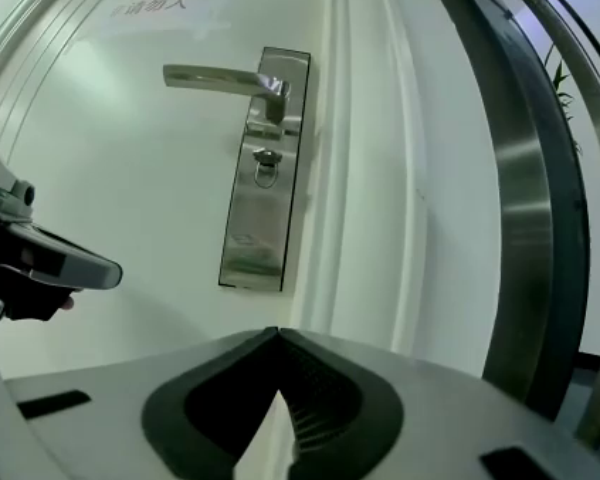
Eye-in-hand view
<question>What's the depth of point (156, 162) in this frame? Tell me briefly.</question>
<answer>Roughly 8.6in from the viewpoint.</answer>
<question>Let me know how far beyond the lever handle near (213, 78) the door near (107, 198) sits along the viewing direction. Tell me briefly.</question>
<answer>Looks like 1.4in.</answer>
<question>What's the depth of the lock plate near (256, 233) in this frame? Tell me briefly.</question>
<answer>I'd estimate 8.8in.</answer>
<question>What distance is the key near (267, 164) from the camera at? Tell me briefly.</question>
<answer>9.0in or so.</answer>
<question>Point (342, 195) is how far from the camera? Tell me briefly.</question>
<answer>8.4in, roughly.</answer>
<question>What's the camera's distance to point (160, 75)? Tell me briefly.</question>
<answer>I'd say 8.6in.</answer>
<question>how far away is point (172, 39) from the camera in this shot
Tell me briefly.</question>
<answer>About 8.7in from the camera.</answer>
